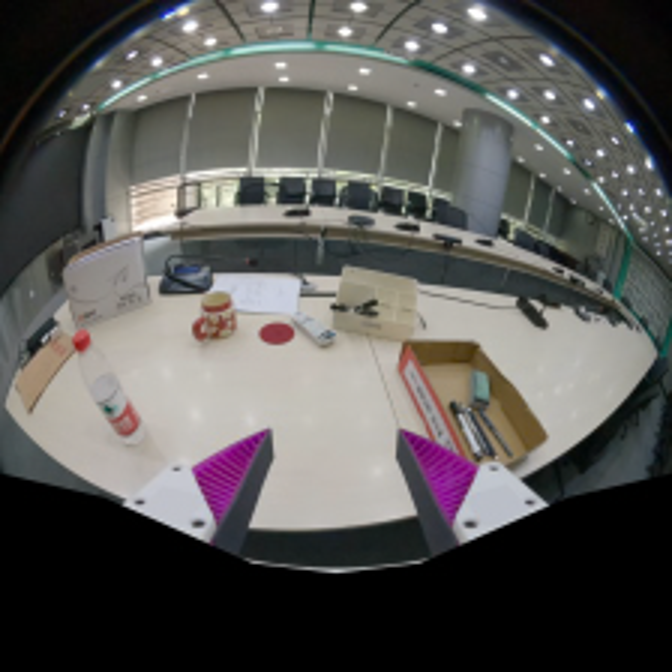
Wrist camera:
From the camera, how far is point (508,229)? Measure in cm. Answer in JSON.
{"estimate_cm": 579.1}
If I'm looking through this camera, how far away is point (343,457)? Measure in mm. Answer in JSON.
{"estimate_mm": 401}
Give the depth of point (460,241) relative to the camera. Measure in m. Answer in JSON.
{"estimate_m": 1.942}
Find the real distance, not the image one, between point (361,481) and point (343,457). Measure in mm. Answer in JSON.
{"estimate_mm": 53}
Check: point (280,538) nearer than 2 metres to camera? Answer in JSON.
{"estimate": true}
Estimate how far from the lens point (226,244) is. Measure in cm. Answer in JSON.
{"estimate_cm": 203.9}
